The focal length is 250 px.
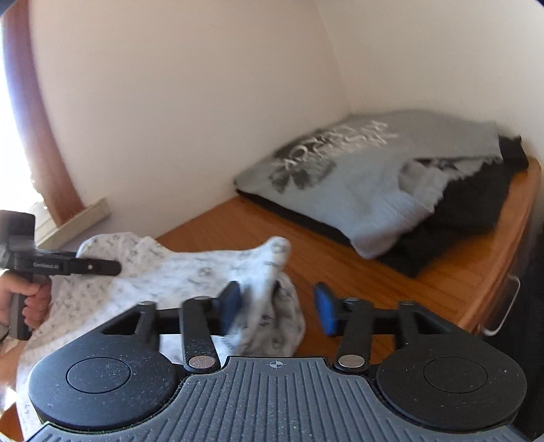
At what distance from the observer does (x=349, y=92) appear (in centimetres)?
51.3

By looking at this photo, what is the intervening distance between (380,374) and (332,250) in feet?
0.64

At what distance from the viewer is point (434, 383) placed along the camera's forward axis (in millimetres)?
43

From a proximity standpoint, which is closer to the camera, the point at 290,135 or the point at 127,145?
the point at 127,145

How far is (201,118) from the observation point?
1.413ft

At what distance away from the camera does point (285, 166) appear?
362 mm

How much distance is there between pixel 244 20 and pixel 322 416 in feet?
1.92

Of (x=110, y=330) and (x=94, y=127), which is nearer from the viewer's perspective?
(x=110, y=330)

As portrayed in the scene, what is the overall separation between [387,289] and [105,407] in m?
0.19

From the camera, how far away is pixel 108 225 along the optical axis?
38.6cm

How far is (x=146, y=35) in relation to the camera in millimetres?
319

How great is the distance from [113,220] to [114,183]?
67 millimetres

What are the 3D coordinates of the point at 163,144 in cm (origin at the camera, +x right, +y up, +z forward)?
(-20.7, 15.7, 40.7)

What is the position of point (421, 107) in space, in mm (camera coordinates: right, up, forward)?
(294, 250, 408)

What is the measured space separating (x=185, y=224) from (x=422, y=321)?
0.43 meters

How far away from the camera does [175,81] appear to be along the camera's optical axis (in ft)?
1.26

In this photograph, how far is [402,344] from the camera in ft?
0.21

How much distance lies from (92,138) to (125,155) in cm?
7.3

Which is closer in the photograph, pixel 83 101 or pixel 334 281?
pixel 334 281

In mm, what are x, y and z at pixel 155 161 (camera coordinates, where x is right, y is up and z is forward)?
(-219, 125, 407)

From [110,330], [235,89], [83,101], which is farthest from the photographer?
[235,89]

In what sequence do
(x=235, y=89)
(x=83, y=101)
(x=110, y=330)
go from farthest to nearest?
(x=235, y=89)
(x=83, y=101)
(x=110, y=330)

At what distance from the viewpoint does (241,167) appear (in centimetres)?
48.8
